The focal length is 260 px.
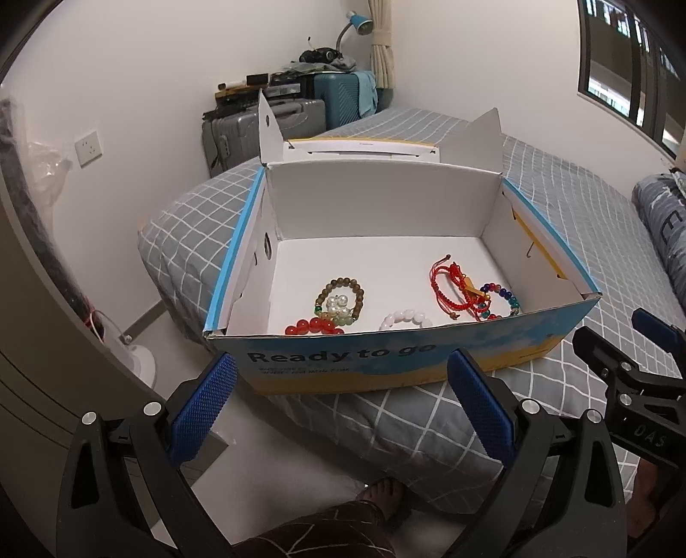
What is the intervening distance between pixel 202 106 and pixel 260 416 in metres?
1.09

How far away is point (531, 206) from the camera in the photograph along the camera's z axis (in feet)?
0.84

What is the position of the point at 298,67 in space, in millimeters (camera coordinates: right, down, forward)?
(-178, -890, 819)

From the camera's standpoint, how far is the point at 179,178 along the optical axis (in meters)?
0.79

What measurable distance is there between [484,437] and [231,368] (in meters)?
0.10

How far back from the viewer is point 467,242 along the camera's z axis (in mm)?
380

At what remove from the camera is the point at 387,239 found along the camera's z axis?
377 millimetres

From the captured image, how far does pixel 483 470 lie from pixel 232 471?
71.5 centimetres

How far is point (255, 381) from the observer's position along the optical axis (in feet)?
0.65

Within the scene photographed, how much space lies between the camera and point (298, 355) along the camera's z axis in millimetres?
159

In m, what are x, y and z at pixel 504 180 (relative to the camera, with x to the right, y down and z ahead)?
(0.233, -0.144, 0.302)

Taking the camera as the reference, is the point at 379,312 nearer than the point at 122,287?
Yes

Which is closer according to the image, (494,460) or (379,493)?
(494,460)

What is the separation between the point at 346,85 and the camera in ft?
2.99

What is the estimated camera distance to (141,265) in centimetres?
79.3

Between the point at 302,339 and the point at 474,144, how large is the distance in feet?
1.43

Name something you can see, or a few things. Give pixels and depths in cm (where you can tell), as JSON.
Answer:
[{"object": "brown bracelet", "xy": [339, 295]}, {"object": "white bracelet", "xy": [406, 319]}, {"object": "box", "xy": [386, 365], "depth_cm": 18.1}, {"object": "bed", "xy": [578, 206]}]

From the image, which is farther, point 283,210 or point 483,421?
point 283,210
